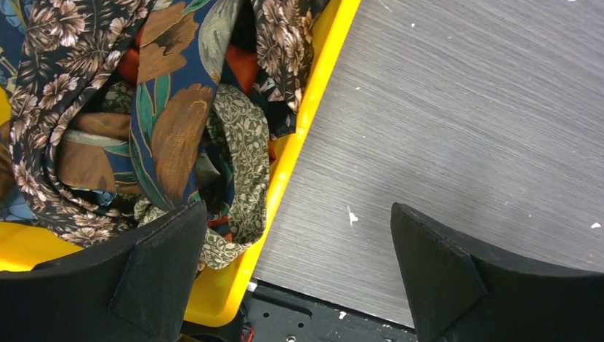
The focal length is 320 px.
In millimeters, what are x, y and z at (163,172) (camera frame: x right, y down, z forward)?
(-75, 1, 170)

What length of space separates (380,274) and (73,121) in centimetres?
30.5

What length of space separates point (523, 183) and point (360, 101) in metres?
0.197

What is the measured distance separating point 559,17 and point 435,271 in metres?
0.320

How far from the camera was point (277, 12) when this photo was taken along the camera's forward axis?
0.190 meters

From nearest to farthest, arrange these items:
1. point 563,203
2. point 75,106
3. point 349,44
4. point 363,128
point 75,106
point 349,44
point 363,128
point 563,203

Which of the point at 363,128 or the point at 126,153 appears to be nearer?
the point at 126,153

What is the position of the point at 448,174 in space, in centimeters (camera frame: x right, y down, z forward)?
(14.9, 0.3, 31.7)

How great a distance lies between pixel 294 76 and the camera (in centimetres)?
21.4

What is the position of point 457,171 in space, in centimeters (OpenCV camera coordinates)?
(15.8, 0.0, 31.7)

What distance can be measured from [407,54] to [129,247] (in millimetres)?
274

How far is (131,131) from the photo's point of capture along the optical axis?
0.176 meters

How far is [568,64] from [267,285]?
37.1 centimetres

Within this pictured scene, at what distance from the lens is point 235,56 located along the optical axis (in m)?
0.210

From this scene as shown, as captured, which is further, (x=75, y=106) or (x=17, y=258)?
(x=17, y=258)

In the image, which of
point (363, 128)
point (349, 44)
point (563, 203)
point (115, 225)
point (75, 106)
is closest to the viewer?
point (75, 106)

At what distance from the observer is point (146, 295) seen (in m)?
0.093

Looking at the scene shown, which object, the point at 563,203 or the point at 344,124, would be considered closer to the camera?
the point at 344,124

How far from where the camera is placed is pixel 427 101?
11.66 inches

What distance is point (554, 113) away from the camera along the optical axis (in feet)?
1.015

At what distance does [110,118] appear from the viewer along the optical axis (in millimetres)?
182

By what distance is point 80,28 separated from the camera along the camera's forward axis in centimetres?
18.6

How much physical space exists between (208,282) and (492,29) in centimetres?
35.3
